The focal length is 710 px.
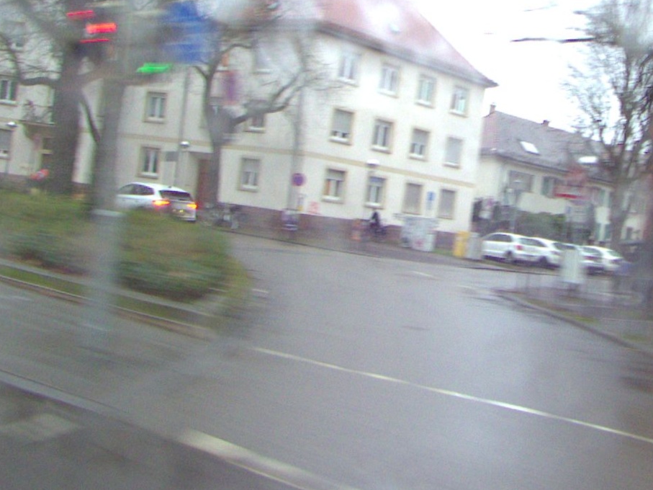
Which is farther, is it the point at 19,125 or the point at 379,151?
the point at 19,125

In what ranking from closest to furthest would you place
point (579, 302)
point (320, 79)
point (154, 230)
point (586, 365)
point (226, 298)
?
1. point (586, 365)
2. point (226, 298)
3. point (154, 230)
4. point (579, 302)
5. point (320, 79)

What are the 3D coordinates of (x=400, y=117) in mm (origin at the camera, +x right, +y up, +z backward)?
(4214, 6846, -39567)

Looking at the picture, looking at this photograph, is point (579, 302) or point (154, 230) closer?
point (154, 230)

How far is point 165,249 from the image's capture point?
38.2 ft

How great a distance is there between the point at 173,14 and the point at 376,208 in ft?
107

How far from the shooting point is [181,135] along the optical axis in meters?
41.0

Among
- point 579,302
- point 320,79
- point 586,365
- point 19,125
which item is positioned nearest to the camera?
point 586,365

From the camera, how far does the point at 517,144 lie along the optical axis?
52.9m

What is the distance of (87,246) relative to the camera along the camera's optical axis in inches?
422

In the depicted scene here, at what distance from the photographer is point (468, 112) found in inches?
1664

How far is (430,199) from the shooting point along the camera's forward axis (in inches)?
1448

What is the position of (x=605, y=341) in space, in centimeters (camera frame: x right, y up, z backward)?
(462, -156, -1126)

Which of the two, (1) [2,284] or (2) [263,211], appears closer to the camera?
(1) [2,284]

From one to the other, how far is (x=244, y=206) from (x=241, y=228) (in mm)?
6258

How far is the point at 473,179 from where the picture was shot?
43074 millimetres

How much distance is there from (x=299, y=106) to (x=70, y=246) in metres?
27.0

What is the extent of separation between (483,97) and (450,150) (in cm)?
404

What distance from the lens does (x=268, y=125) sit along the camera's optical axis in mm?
38041

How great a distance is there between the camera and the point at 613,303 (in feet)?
59.1

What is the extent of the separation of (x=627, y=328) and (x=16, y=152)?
3972cm

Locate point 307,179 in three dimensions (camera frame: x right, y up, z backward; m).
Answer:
(-0.83, 3.20, -36.76)

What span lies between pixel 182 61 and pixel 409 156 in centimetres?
3392
